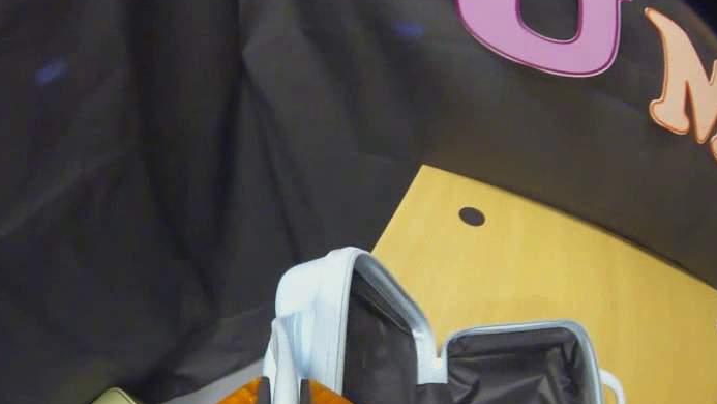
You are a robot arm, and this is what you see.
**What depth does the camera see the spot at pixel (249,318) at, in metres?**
0.912

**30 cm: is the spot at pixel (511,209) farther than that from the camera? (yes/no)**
yes

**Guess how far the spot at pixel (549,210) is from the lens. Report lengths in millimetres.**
700

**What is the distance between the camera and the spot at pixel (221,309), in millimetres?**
847

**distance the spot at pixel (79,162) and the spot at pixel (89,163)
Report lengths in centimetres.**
1.9

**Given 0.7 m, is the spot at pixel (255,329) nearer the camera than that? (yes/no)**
no

